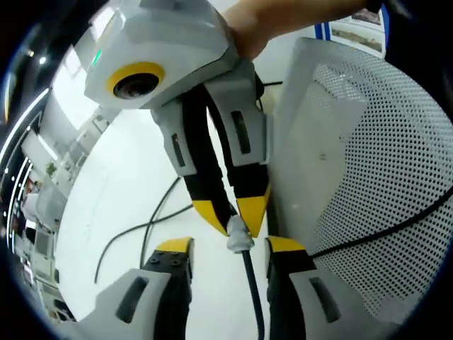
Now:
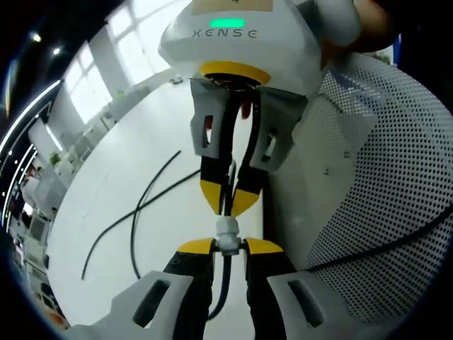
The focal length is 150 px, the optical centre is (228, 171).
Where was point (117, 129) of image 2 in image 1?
[110, 132]
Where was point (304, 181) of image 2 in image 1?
[300, 170]
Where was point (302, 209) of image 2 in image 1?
[300, 197]
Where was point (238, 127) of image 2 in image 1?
hidden
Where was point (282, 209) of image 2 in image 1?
[281, 198]
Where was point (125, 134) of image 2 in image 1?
[119, 136]
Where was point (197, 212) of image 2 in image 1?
hidden
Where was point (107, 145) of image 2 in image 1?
[102, 149]
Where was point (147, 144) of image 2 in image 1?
[142, 144]
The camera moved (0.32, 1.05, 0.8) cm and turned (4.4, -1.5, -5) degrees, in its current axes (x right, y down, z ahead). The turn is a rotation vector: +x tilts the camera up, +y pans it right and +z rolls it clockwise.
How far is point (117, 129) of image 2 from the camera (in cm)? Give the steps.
In image 1: (110, 132)
Lens distortion: too large to triangulate
Depth by eye ≈ 84.4 cm
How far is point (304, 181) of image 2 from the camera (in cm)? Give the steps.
In image 1: (300, 170)
Lens distortion: too large to triangulate
Depth by eye ≈ 24.1 cm
